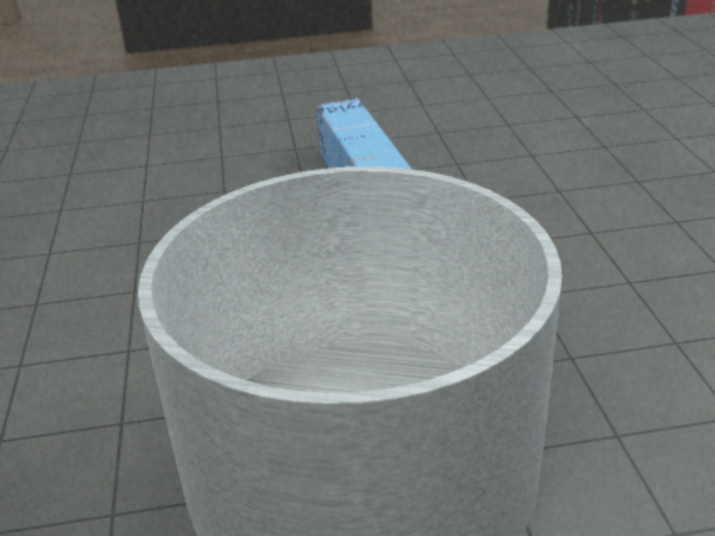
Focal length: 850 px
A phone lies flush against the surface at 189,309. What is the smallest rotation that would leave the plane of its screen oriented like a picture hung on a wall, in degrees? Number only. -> 0
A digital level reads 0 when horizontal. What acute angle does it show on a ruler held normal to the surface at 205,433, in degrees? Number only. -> 0
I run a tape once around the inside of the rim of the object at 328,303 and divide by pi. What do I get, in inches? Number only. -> 4.6
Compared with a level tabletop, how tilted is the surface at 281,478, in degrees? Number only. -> 90
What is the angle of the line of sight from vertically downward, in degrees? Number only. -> 57
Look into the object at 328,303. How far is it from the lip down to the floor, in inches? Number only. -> 3.1
